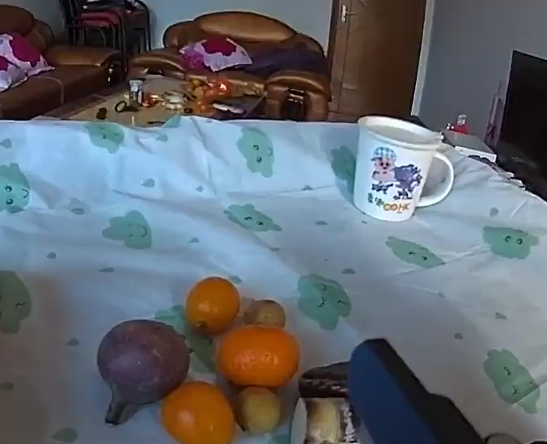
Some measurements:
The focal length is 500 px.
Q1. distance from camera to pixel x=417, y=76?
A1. Approx. 178.6 in

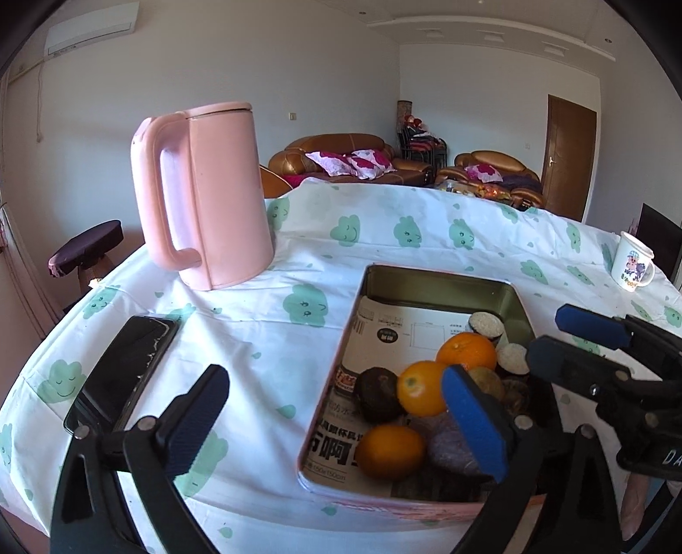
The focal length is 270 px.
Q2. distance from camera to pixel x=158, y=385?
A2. Approx. 6.8 in

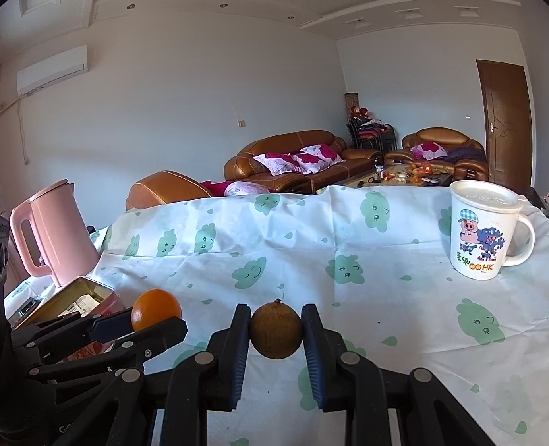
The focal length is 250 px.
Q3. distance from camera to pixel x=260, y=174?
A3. Approx. 101.8 in

